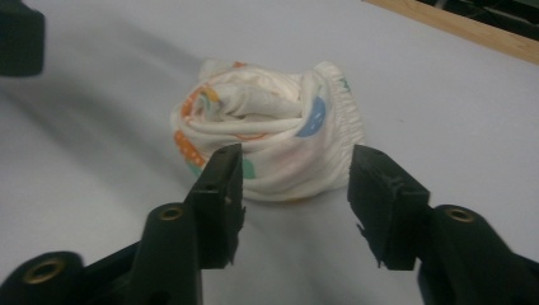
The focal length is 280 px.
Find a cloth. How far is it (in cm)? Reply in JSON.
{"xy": [286, 113], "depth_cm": 13.5}
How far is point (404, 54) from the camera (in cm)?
24.7
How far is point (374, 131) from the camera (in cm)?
18.9
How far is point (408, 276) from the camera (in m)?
0.133
